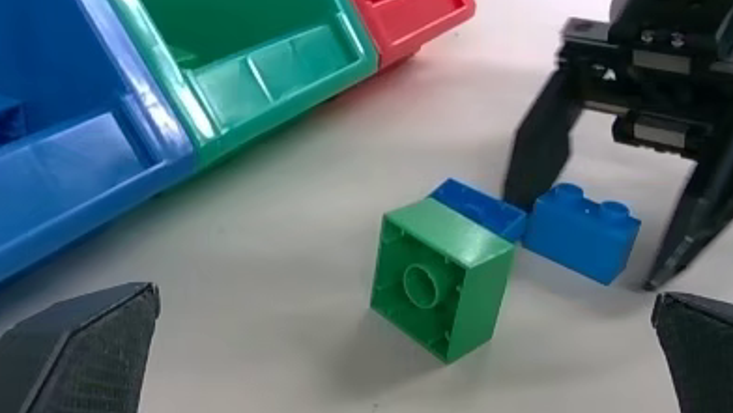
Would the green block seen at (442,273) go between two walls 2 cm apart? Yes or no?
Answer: no
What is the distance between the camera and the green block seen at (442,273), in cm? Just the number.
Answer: 18.2
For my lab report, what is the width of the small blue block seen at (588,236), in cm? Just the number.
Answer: 3.0
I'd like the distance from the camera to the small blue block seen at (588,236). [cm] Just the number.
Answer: 22.3
